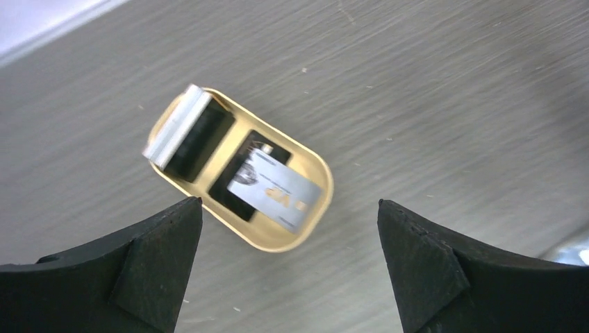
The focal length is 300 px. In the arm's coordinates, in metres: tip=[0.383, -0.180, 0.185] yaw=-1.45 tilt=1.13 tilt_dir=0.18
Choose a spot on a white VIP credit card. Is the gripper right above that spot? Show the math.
White VIP credit card: at (267, 184)
Where the gripper would land: (312, 226)
Offset right in the image ≈ -0.048 m
Offset up in the image ≈ 0.044 m
Image right, in the arm's axes = (cos(yaw), sin(yaw)) = (cos(-1.45), sin(-1.45)) = (0.121, -0.993)
Image up, in the arm's axes = (-sin(yaw), cos(yaw)) = (0.993, 0.121)
Move = offset right × image right + offset up × image up = -0.048 × (0.121, -0.993) + 0.044 × (0.993, 0.121) = (0.038, 0.053) m
Target = tip + move = (0.383, -0.180) + (0.038, 0.053) = (0.421, -0.127) m
Distance to move = √(0.038² + 0.053²) = 0.065 m
Lined up (within 0.02 m)? 0.065 ≥ 0.02, so no
